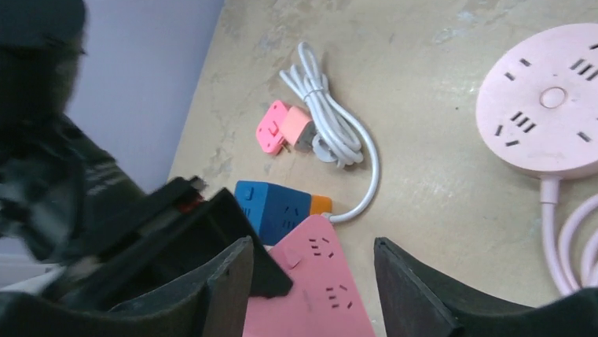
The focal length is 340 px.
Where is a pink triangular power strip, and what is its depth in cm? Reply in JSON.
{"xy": [308, 327], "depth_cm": 22.1}
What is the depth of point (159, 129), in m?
0.72
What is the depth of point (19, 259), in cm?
63.5
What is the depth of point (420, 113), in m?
0.33
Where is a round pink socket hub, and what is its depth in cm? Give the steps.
Location: (560, 101)
Edges: (560, 27), (560, 176)
Apparent span = 176 - 27 = 149 px
Actual span ≈ 10.2 cm
Distance from the camera = focal length * actual span / apparent span = 340 * 10.2 / 149 = 23.3 cm
